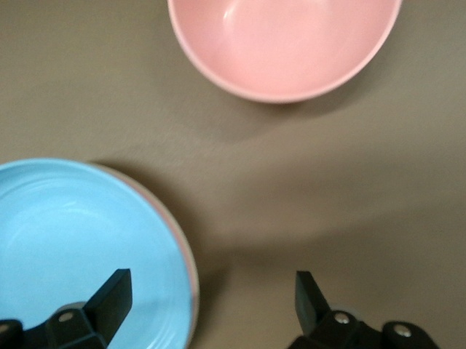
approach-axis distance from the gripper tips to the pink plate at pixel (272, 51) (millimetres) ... 57
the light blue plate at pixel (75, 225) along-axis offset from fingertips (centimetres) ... 7.2
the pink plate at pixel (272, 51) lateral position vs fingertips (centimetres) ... right 3.9
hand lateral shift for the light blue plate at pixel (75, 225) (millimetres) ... left 121
